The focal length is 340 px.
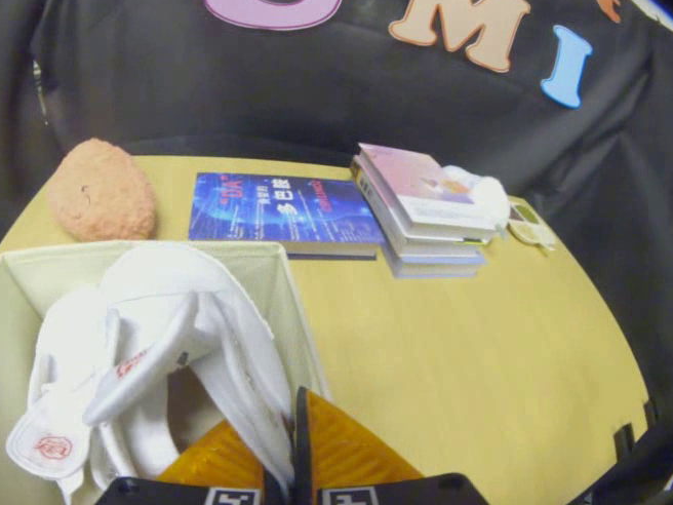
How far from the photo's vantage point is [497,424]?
1.032 feet

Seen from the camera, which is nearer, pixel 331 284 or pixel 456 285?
pixel 331 284

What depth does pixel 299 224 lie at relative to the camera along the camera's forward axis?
43.5 centimetres

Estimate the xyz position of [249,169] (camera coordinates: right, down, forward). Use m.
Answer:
(-0.155, -0.176, 0.588)

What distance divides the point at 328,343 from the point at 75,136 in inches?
27.59

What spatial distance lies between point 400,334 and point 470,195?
0.313 m

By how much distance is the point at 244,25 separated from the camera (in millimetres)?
487

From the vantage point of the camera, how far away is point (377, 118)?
2.336 feet

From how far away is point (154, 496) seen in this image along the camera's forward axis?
0.168 feet

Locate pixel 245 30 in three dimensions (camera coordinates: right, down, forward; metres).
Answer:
(-0.154, -0.497, 0.496)

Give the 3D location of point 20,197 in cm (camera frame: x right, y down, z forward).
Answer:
(-62.6, -14.4, 44.4)

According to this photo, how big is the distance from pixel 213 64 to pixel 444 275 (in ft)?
2.010

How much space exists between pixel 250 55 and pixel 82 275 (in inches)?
23.18

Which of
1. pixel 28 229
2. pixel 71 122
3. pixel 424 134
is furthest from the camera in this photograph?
pixel 424 134

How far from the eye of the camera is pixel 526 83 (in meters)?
0.686

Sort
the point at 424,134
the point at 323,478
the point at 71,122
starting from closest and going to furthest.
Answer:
the point at 323,478
the point at 71,122
the point at 424,134

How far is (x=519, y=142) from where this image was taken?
812 mm

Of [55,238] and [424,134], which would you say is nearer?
[55,238]

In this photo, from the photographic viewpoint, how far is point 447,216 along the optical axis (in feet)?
1.501

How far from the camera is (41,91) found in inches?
15.60

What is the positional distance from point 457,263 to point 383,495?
462mm

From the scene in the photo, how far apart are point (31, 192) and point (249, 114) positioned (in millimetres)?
506

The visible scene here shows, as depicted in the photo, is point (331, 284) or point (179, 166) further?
point (179, 166)
